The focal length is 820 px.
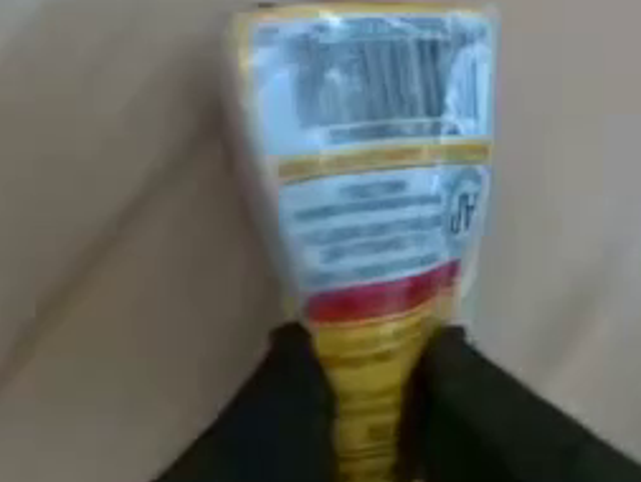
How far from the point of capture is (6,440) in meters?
0.09

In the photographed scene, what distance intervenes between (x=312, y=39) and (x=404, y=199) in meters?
0.02

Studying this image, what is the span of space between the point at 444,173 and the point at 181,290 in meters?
0.03

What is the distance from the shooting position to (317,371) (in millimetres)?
91

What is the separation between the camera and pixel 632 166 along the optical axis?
0.12 meters

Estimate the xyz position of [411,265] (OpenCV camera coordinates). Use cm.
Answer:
(1.0, 0.3, 9.5)

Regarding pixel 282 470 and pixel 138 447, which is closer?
pixel 282 470

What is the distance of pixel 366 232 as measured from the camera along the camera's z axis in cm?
9.3

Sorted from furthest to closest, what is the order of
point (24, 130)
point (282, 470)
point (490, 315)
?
point (490, 315) → point (24, 130) → point (282, 470)

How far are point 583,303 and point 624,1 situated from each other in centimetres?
4.2

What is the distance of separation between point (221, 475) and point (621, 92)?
0.08 metres

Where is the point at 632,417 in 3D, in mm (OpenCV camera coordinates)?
(46, 26, 124)

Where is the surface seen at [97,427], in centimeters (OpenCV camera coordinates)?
(-2.7, 2.2, 9.7)

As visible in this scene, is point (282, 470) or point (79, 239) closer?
point (282, 470)

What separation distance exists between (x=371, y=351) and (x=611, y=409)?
1.91 inches

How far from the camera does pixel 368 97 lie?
0.09m

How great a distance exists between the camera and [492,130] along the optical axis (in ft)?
0.36

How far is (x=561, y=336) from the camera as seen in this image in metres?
0.12

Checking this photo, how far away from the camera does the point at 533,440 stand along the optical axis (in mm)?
75

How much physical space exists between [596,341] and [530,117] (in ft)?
0.11

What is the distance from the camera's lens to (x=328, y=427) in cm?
8.4

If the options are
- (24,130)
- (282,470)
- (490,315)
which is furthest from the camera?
(490,315)

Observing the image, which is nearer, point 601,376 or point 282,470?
point 282,470
